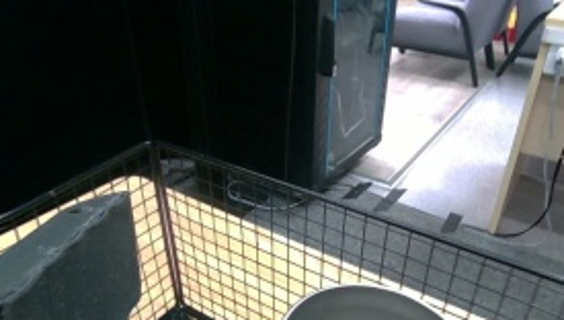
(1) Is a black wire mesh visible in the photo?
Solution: Yes, a black wire mesh is visible.
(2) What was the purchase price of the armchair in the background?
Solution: The price of the armchair cannot be determined from the photo.
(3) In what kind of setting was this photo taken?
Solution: An indoor room
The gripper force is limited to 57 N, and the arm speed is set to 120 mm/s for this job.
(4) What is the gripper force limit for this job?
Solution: The gripper force is limited to 57 N.
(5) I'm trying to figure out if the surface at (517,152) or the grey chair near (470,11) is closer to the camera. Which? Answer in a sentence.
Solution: Comparing how far the surface at (517,152) and the grey chair near (470,11) are from the camera, the nearer is the surface at (517,152).
